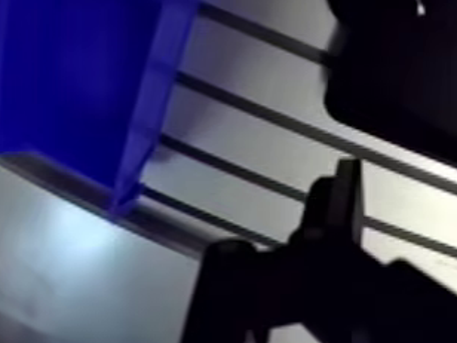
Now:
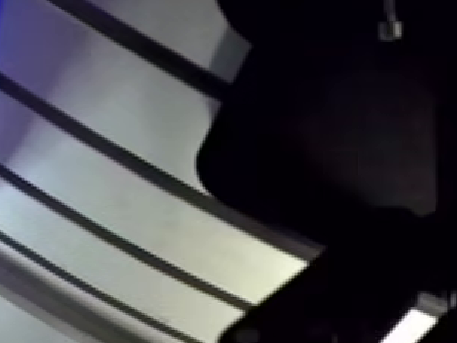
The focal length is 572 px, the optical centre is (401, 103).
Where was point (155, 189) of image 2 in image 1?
[291, 134]
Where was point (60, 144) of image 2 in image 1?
[227, 118]
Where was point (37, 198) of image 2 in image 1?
[204, 161]
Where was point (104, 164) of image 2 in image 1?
[257, 123]
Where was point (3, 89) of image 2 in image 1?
[187, 85]
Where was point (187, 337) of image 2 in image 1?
hidden
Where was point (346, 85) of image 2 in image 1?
[401, 45]
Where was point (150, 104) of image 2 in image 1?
[289, 77]
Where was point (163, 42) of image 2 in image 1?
[298, 38]
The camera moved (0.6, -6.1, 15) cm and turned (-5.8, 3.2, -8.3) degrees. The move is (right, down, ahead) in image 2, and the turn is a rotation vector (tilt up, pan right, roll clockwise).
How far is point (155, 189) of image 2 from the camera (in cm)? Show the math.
Same point in image 1: (291, 134)
Lens distortion: too large to triangulate
Estimated depth ≈ 20.3 cm
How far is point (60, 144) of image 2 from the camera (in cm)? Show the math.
Same point in image 1: (227, 118)
Lens distortion: too large to triangulate
Estimated depth ≈ 19.5 cm
